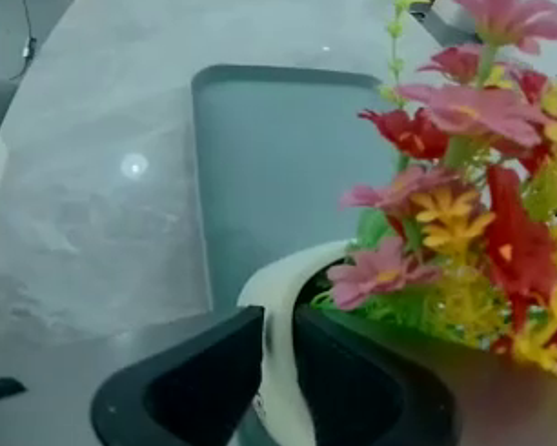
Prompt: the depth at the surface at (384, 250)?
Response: 8.8 cm

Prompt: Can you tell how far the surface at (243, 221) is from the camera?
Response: 21.3 cm

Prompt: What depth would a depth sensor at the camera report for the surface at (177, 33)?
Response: 28.0 cm

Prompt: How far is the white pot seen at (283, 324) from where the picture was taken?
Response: 9.3 cm

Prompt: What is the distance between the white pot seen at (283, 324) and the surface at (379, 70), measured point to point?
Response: 38.2 cm

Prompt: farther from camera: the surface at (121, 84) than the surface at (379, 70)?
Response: no

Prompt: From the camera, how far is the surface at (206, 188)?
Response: 21.6 cm

